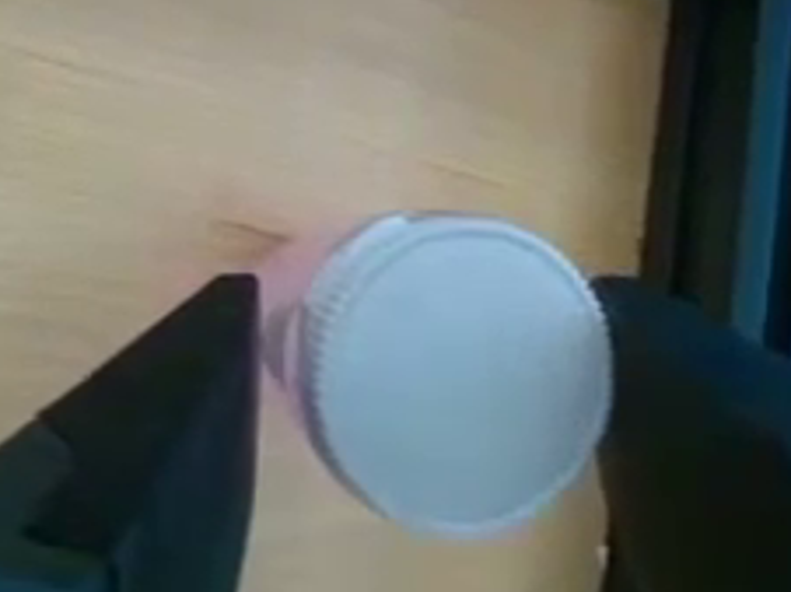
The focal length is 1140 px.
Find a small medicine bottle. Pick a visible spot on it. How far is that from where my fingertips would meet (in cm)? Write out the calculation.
Where the fingertips would meet: pixel (415, 359), depth ≈ 10.9 cm
Small medicine bottle: pixel (449, 373), depth ≈ 9.2 cm
Ahead = object depth - fingertip depth = 9.2 - 10.9 = -1.7 cm
Right of the fingertips ≈ 0.1 cm
Down from the fingertips ≈ -0.2 cm
Straight-line distance = sqrt(ahead^2 + right^2 + down^2) = sqrt((-1.7)^2 + 0.1^2 + (-0.2)^2) = 1.7 cm
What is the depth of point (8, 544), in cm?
6.2
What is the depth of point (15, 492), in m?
0.068
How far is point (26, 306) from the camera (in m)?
0.144
